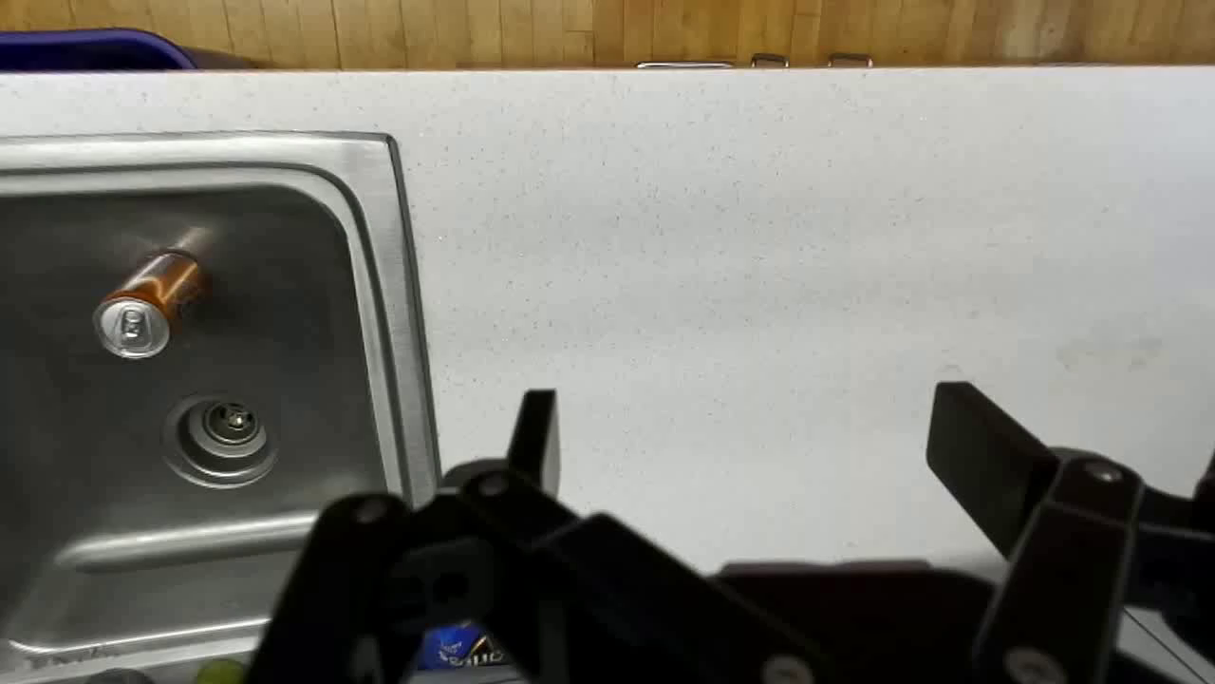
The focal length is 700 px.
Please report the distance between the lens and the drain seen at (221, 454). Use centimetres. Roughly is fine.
Somewhere near 76 centimetres.

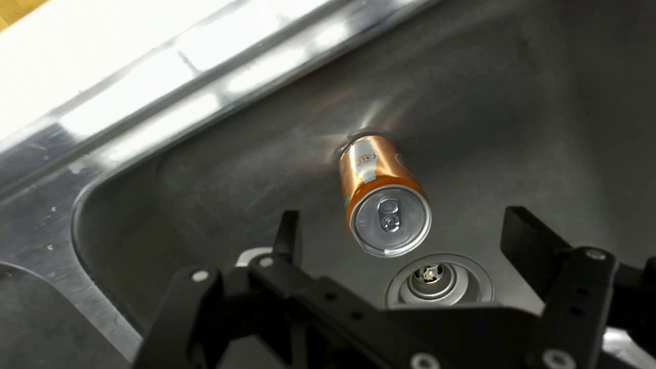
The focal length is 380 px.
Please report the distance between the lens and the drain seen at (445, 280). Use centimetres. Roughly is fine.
Somewhere near 43 centimetres.

